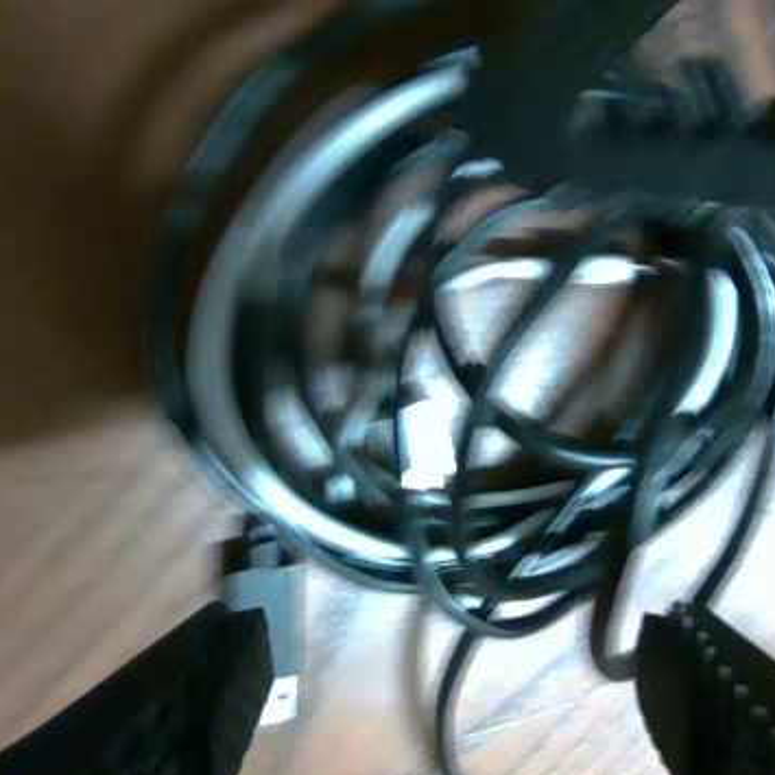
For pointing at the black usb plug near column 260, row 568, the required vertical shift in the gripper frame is down.
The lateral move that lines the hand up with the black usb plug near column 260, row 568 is 3.8 centimeters left.
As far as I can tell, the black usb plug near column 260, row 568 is 14.2 centimeters from the camera.
